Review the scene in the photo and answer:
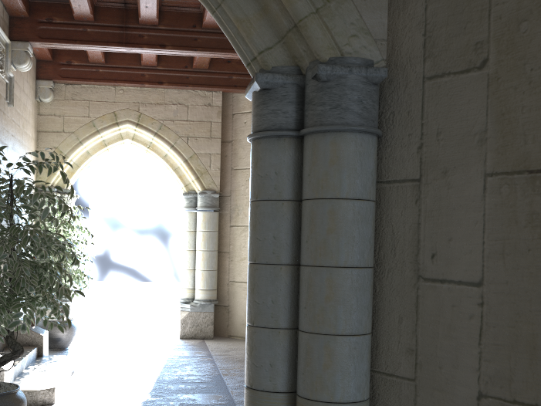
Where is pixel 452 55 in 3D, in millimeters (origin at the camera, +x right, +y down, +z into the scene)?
(584, -472, 2296)

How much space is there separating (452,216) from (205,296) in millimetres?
6009

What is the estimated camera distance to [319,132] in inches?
94.0

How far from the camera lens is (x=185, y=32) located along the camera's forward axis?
6542mm

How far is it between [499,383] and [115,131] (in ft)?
21.8

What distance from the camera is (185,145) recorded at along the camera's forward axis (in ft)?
26.6

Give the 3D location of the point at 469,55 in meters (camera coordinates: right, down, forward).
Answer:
(0.62, -0.46, 2.25)

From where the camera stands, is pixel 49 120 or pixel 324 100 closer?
pixel 324 100

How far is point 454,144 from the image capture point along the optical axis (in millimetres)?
2264

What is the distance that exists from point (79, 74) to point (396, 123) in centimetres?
607

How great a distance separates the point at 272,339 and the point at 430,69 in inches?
42.2

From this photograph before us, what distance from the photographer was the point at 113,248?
9.71 metres

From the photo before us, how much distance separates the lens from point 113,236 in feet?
31.9

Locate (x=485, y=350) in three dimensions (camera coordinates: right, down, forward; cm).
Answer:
(66, 45, 211)

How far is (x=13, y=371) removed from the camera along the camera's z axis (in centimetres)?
449

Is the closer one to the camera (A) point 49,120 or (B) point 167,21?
(B) point 167,21

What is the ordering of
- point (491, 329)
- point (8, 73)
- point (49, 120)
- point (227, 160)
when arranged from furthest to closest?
point (227, 160)
point (49, 120)
point (8, 73)
point (491, 329)

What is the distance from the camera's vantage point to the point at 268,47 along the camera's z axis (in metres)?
2.53

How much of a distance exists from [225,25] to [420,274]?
44.8 inches

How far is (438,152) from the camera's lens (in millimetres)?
2311

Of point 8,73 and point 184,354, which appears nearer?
point 8,73

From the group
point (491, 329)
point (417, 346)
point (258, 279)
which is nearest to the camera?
point (491, 329)

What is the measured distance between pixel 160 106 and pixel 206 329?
268 centimetres
